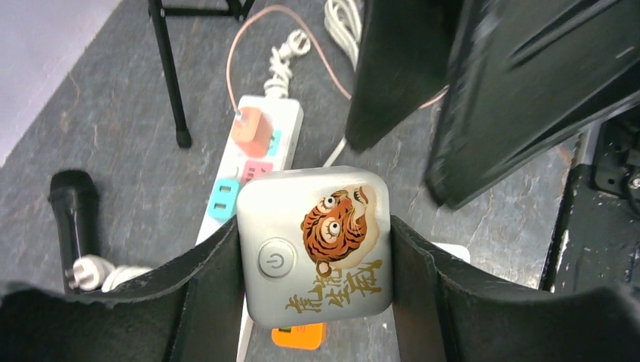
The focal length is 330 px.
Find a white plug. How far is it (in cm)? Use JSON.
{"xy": [90, 271], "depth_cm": 34.5}
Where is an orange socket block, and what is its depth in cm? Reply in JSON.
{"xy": [252, 130], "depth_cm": 34.1}
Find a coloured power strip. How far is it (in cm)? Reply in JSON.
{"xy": [241, 167], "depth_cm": 37.7}
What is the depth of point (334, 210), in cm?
11.8
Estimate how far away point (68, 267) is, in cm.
36.2
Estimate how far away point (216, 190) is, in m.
0.323
